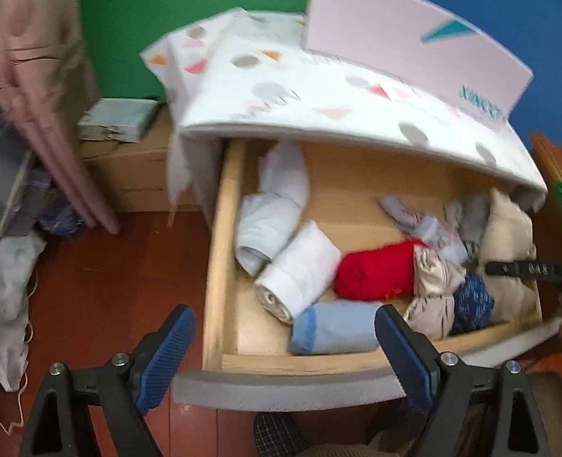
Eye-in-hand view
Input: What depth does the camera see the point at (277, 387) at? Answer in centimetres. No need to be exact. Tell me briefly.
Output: Close to 13 cm.
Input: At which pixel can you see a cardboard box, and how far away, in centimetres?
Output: (132, 164), 47 cm
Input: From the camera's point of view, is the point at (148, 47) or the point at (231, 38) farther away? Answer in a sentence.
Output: The point at (148, 47) sits farther back.
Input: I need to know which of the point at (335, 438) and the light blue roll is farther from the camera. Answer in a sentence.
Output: The farther one is the point at (335, 438).
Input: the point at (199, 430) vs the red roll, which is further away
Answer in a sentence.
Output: The point at (199, 430) lies farther out.
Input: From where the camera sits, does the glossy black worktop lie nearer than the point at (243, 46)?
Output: I don't see the glossy black worktop anywhere in the frame.
